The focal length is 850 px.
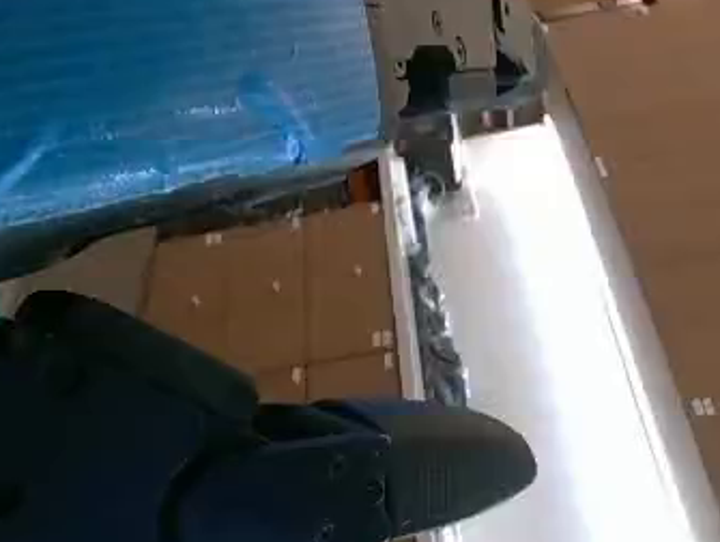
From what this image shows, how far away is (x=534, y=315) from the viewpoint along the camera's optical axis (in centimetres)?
279.7

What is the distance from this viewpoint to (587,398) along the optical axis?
2.51 m

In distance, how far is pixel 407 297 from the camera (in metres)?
2.59

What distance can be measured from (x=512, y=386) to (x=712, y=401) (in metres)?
0.65

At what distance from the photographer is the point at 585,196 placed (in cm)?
294.5

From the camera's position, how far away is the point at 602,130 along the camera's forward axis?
304.2 centimetres

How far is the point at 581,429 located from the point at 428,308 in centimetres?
65.4

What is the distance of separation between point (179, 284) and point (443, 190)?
113.0 cm

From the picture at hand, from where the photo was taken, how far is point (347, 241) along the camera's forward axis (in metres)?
2.79

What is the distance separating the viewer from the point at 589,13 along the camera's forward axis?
11.866 ft

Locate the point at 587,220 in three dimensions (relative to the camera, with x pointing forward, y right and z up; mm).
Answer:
(2895, 786, 171)

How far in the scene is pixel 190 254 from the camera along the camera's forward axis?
2856 millimetres

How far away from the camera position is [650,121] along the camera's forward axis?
302.2cm

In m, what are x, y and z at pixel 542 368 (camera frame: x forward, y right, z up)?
(2.633, 0.580, -0.311)

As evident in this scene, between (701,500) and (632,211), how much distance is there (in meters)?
1.03

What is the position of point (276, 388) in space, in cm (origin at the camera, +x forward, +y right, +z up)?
(237.5, -23.4, -33.3)
